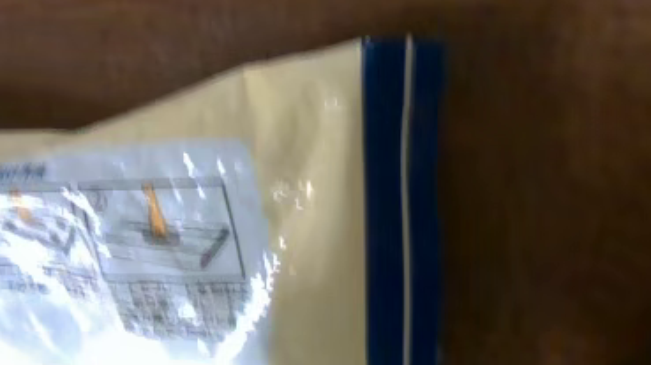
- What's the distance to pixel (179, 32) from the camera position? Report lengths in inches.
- 5.2 in
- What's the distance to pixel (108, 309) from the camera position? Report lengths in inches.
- 4.4 in
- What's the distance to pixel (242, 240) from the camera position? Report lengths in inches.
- 3.8 in
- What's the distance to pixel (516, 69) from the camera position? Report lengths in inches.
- 3.8 in
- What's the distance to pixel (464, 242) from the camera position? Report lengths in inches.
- 4.1 in
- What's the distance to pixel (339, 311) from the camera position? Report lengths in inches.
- 3.6 in
